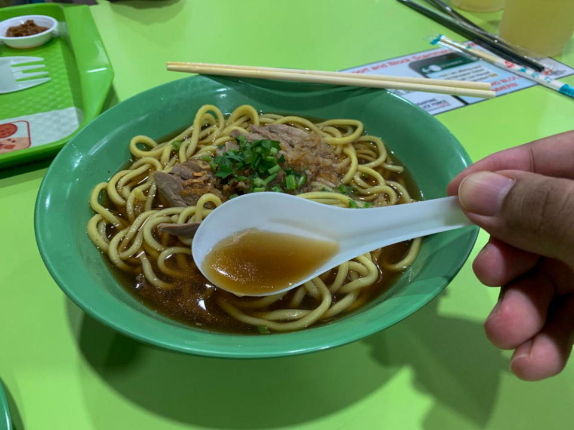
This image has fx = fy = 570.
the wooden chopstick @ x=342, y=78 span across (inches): 0.2
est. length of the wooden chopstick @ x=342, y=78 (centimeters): 19.0
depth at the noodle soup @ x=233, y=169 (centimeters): 30.4
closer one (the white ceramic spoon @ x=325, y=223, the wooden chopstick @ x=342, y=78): white ceramic spoon
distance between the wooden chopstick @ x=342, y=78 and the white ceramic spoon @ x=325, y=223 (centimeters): 10.1
